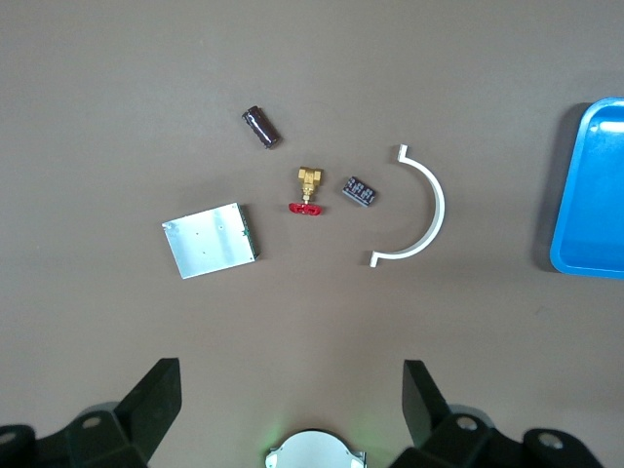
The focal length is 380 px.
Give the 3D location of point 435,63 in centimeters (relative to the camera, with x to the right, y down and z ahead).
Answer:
(17.9, -26.0, 56.1)

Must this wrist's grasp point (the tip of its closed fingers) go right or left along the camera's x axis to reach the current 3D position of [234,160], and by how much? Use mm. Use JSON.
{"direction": "left", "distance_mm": 120}

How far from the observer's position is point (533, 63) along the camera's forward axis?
55.2 centimetres

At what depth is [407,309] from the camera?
652 millimetres

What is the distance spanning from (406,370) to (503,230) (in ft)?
1.763

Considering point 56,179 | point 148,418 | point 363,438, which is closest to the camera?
point 148,418

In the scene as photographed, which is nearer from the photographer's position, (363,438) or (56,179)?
(56,179)

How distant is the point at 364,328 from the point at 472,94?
0.417 m

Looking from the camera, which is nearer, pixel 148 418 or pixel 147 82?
pixel 148 418

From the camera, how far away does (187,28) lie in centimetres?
57.1

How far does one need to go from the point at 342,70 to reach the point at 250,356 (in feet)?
1.680

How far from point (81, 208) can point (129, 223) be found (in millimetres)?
87

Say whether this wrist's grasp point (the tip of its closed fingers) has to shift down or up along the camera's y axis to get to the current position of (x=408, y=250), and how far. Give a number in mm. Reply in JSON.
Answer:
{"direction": "up", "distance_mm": 43}

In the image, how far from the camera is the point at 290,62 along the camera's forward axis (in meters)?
0.573

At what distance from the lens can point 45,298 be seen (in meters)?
0.691

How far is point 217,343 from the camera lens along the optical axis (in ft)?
2.265

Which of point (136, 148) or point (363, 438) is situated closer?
point (136, 148)

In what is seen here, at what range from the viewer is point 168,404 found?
140 millimetres

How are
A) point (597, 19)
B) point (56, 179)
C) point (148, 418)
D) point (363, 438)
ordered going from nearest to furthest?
point (148, 418) → point (597, 19) → point (56, 179) → point (363, 438)

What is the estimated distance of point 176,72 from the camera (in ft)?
1.924

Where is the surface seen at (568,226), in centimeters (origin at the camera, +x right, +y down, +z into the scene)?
(40.6, -1.8, 59.9)

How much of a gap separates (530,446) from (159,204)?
638 mm

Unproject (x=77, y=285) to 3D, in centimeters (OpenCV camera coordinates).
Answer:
(-43.1, 8.6, 68.0)

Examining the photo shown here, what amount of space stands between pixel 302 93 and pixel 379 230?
0.249 m

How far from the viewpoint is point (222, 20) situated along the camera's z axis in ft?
1.854

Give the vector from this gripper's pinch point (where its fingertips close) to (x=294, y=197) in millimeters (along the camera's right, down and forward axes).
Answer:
(-23, -129, 456)

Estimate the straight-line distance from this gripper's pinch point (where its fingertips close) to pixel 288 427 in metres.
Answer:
0.636
